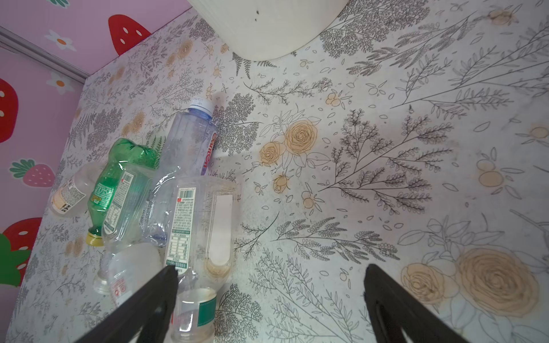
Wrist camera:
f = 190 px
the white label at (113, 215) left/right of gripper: Left.
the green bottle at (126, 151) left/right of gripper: Left.
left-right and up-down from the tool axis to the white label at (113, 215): Left 8.1 in and down 3.1 in.
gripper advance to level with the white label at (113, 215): 5.5 in.
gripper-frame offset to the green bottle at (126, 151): Left 8.6 in, down 1.0 in and forward 8.4 in.
